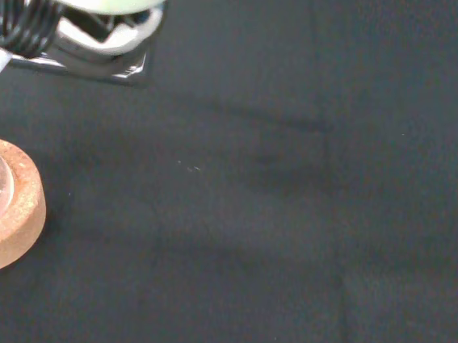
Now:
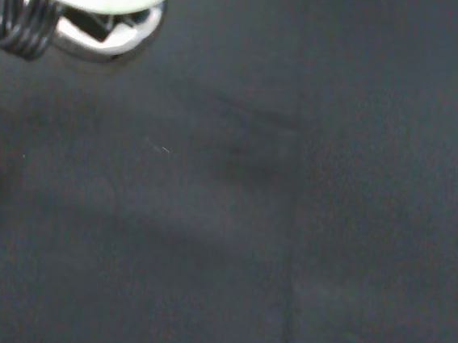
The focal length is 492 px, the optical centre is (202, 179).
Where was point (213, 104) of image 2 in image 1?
[237, 120]
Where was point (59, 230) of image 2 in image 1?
[109, 257]
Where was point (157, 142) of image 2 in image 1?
[189, 163]
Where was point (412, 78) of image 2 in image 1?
[433, 65]
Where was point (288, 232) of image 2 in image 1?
[330, 231]
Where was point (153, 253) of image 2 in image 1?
[199, 266]
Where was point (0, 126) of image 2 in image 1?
[44, 169]
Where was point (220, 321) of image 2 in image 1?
[275, 324]
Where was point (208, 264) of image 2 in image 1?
[255, 271]
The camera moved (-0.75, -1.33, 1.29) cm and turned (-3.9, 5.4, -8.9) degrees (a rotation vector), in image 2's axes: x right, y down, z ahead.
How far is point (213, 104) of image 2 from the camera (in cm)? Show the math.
In image 1: (237, 120)
Lens distortion: small
With the camera's turn undone = (237, 120) rotated by (3.9, -5.4, 8.9) degrees = (202, 89)
Parallax in y = 89 - 104 = -15 px
Pixels from centre = 89 - 179 = -90 px
Depth = (focal length · move down - pixels from centre · move ahead) / parallax = (492 · (-1.33) - (-90) · 1.29) / (-15) = (-654.36 - (-116.1)) / (-15) = -538.26 / (-15) = 35.9 cm
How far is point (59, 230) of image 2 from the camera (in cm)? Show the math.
In image 1: (109, 257)
Lens distortion: small
With the camera's turn undone = (109, 257) rotated by (3.9, -5.4, 8.9) degrees = (52, 205)
Parallax in y = 205 - 230 = -25 px
Pixels from centre = 205 - 179 = 26 px
Depth = (focal length · move down - pixels from centre · move ahead) / parallax = (492 · (-1.33) - 26 · 1.29) / (-25) = (-654.36 - 33.54) / (-25) = -687.9 / (-25) = 27.5 cm
